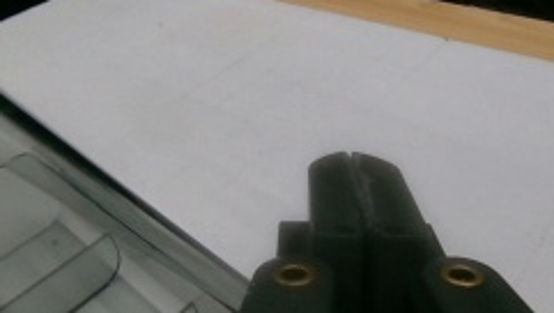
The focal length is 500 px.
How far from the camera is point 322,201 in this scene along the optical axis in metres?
0.089

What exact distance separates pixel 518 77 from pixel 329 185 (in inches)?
10.52

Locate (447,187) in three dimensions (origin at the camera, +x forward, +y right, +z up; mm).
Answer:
(246, 86, -16)

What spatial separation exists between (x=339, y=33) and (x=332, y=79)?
0.067 metres

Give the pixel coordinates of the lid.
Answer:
(42, 176)

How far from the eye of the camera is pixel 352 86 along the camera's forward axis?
33.2cm

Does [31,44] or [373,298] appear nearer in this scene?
[373,298]

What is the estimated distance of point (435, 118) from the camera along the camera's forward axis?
0.291 meters

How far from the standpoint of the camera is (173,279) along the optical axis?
0.226m

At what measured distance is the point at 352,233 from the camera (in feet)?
0.260

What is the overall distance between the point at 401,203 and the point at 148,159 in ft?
0.770

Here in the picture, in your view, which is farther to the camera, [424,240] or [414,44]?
[414,44]

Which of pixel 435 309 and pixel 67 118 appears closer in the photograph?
pixel 435 309

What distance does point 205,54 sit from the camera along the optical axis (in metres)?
0.395

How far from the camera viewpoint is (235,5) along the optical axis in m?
0.460

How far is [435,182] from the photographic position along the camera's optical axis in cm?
25.0

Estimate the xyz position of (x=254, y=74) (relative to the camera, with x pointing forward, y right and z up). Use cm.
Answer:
(36.0, -1.6, 5.8)

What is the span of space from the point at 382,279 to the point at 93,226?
0.217m
